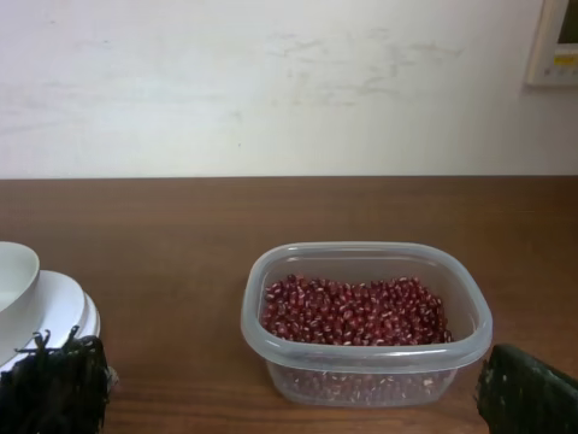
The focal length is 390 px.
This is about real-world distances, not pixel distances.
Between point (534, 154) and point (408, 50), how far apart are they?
0.866 ft

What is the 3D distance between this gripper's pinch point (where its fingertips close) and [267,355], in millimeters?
144

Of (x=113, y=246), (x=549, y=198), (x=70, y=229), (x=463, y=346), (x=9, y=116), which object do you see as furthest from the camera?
(x=9, y=116)

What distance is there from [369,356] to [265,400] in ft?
0.329

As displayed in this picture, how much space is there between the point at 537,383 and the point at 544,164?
65.3 cm

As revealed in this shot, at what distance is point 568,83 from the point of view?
1.767ft

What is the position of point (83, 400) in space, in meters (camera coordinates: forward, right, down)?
(0.086, -0.045, 0.040)

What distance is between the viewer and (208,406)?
0.909 feet

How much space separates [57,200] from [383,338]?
518mm

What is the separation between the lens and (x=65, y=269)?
16.74 inches

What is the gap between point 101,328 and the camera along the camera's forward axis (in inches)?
13.67

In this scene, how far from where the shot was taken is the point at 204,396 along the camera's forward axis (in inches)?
11.22

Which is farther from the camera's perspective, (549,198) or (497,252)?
(549,198)

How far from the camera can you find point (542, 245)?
0.442 meters

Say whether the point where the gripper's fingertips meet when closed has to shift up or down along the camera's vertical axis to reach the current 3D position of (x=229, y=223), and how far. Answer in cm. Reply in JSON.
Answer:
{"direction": "up", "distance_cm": 2.6}

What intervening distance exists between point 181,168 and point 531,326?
0.516 metres

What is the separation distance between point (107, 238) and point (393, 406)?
376mm

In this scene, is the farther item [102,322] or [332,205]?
[332,205]

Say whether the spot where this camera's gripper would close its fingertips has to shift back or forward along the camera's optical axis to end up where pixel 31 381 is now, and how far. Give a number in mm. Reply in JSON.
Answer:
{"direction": "back", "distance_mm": 23}

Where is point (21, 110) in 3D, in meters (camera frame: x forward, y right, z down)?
(0.596, -0.404, -0.161)

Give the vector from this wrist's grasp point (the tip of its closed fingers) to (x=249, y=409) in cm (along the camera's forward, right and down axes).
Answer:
(17.9, -3.0, 10.0)

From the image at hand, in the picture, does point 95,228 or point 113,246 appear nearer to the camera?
point 113,246

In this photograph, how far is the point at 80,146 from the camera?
0.619 meters

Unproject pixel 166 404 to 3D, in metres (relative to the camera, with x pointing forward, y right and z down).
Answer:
(0.279, -0.087, 0.133)

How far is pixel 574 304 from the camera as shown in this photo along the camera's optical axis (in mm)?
355

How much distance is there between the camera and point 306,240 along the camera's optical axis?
463 mm

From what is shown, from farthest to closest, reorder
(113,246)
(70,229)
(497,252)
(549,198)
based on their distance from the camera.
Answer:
(549,198) → (70,229) → (113,246) → (497,252)
